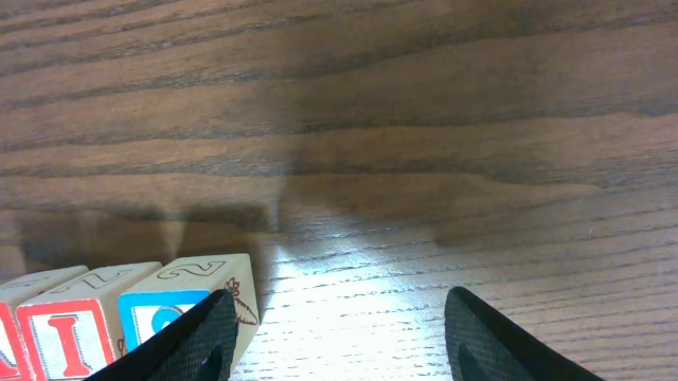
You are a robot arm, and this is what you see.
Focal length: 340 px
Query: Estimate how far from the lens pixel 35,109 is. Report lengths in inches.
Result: roughly 4.9 in
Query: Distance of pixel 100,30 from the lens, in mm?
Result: roughly 118 mm
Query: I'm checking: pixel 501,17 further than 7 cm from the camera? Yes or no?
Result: yes
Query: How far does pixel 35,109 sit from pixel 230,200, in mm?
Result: roughly 81 mm
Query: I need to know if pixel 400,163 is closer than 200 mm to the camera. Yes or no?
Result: yes
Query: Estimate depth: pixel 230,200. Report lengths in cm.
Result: roughly 12.1 cm
